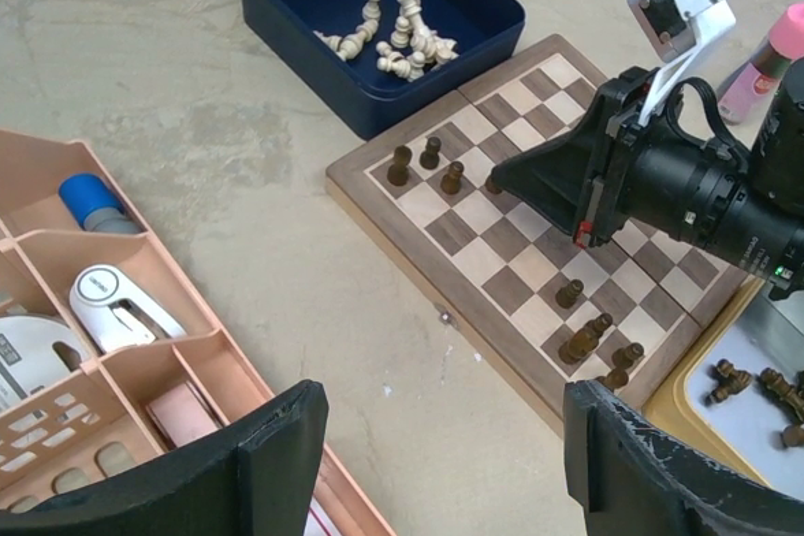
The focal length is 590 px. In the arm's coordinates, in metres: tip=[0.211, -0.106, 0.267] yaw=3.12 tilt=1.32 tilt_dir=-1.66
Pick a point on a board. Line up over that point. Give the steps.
Board: pixel (484, 255)
Where the gripper would land: (366, 515)
Offset right in the image ≈ 0.069 m
Offset up in the image ≈ 0.184 m
Image right, in the arm's axes = (cos(yaw), sin(yaw)) = (cos(3.12), sin(3.12)) = (-1.000, 0.022)
Image up, in the arm's axes = (-sin(yaw), cos(yaw)) = (-0.022, -1.000)
Move = offset right × image right + offset up × image up = 0.069 × (-1.000, 0.022) + 0.184 × (-0.022, -1.000) = (-0.073, -0.182) m
Goal = tip + move = (0.211, -0.106) + (-0.073, -0.182) = (0.138, -0.288) m
Length of the move = √((-0.073)² + (-0.182)²) = 0.196 m
Lined up already (within 0.02 m)? 0.196 ≥ 0.02, so no
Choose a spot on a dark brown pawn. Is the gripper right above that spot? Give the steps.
Dark brown pawn: pixel (428, 159)
Where the gripper would land: (366, 515)
Offset right in the image ≈ 0.020 m
Offset up in the image ≈ 0.256 m
Image right, in the arm's axes = (cos(yaw), sin(yaw)) = (cos(3.12), sin(3.12)) = (-1.000, 0.022)
Image up, in the arm's axes = (-sin(yaw), cos(yaw)) = (-0.022, -1.000)
Move = offset right × image right + offset up × image up = 0.020 × (-1.000, 0.022) + 0.256 × (-0.022, -1.000) = (-0.026, -0.256) m
Goal = tip + move = (0.211, -0.106) + (-0.026, -0.256) = (0.185, -0.362) m
Length of the move = √((-0.026)² + (-0.256)²) = 0.257 m
Lined up (within 0.02 m)? 0.257 ≥ 0.02, so no
